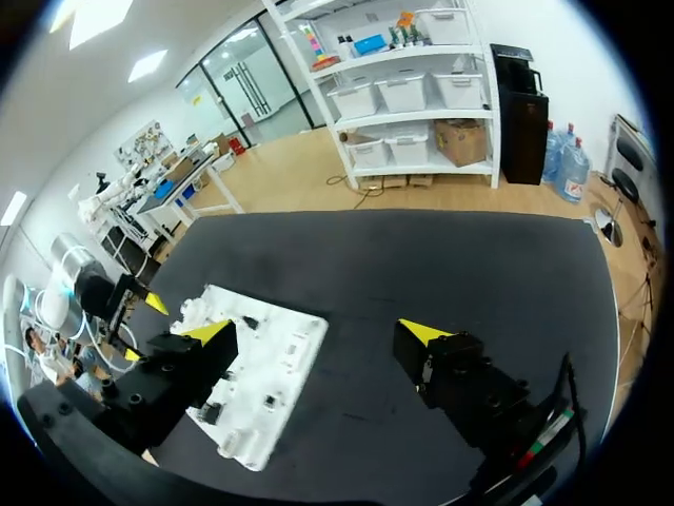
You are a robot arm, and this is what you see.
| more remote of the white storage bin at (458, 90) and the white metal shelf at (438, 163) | The white metal shelf |
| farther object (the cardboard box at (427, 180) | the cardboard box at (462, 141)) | The cardboard box at (427, 180) |
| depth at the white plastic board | 29.3 centimetres |
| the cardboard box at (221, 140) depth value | 318.3 centimetres |
